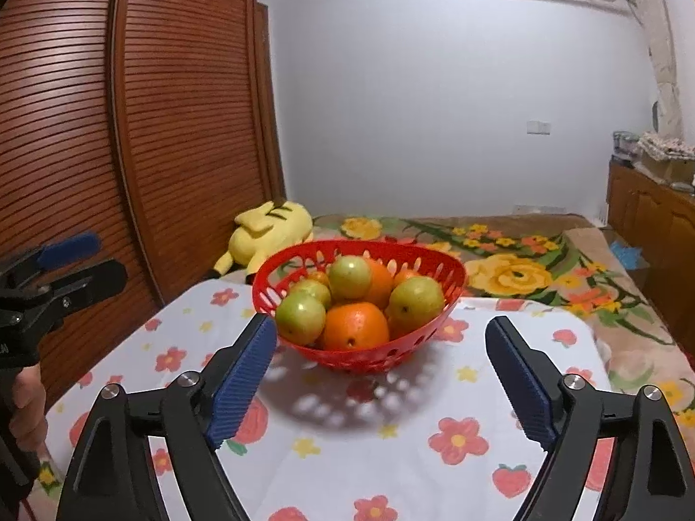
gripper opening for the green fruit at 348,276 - 0.047 m
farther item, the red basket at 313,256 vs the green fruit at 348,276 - the red basket
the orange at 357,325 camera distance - 0.295 m
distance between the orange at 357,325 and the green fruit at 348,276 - 0.055 m
